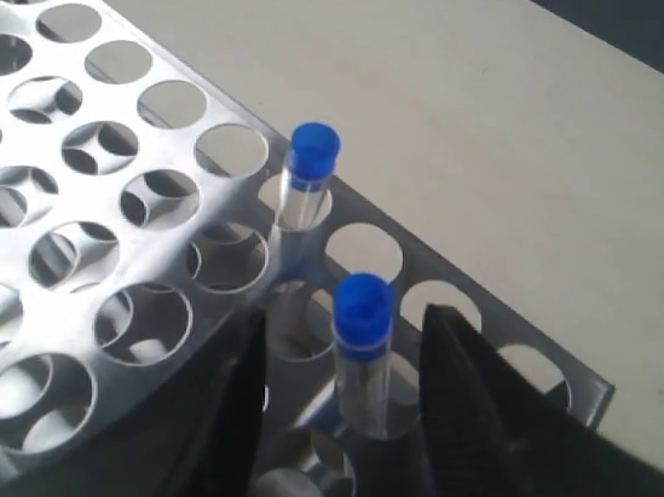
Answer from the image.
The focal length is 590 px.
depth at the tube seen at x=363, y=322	0.116 m
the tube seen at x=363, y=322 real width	0.011 m
